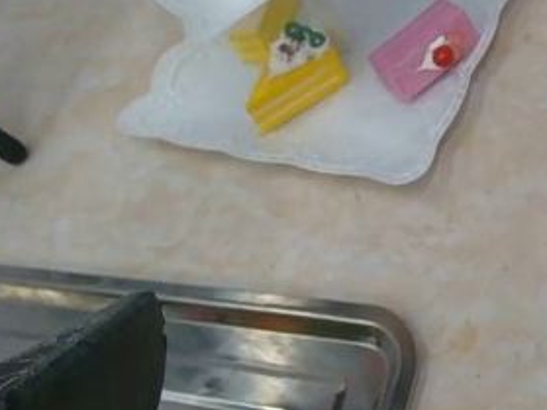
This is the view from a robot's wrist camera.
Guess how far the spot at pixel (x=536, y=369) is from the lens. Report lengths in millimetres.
417mm.

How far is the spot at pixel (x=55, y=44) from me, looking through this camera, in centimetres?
76.5cm.

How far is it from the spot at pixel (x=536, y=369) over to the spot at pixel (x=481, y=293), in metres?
0.056m.

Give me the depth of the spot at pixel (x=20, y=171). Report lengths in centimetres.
68.2cm.

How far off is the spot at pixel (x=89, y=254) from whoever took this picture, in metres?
0.602m.

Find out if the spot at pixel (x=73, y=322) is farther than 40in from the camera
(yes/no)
No.

